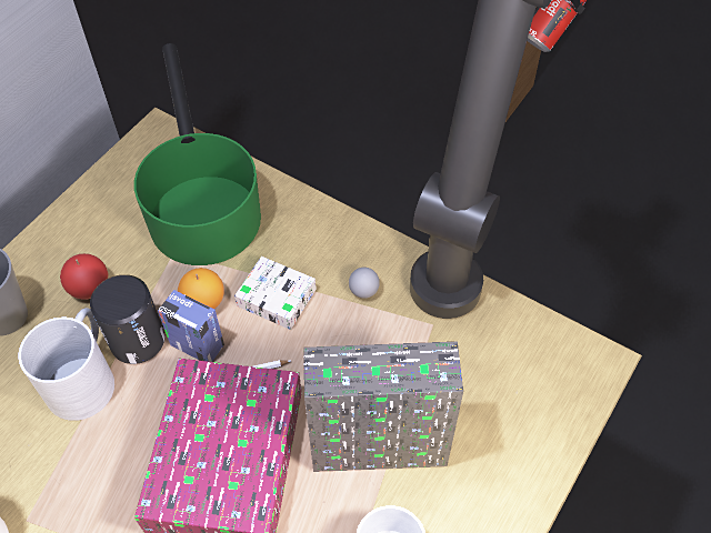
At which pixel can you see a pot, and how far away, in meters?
(197, 188), 1.313 meters

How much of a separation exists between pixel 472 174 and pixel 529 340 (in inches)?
11.23

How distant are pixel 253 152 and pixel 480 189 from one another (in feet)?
5.222

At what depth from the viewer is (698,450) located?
200.2 cm

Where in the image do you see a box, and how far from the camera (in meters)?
(382, 404), 0.913 meters

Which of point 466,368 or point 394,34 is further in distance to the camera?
point 394,34

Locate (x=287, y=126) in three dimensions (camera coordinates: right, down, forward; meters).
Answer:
(-0.203, -0.418, 2.582)

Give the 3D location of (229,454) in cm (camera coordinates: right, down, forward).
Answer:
(-14.7, 22.0, 101.4)

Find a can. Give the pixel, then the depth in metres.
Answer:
[128,319], 1.061 metres

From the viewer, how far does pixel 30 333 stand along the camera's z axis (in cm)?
105.3

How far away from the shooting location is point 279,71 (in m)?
2.713

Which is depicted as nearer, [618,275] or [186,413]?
[186,413]

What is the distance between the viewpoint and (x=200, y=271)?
116.5cm

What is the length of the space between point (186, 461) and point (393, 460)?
0.805ft

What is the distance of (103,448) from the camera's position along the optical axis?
1082 mm

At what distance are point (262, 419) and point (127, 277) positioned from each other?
0.251m

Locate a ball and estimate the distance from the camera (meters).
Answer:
(363,282), 1.174 meters

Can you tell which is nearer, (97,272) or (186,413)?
(186,413)

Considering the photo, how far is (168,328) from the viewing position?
1117 millimetres

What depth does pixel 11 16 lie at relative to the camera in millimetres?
1255

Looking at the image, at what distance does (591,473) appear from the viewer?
1.971 metres
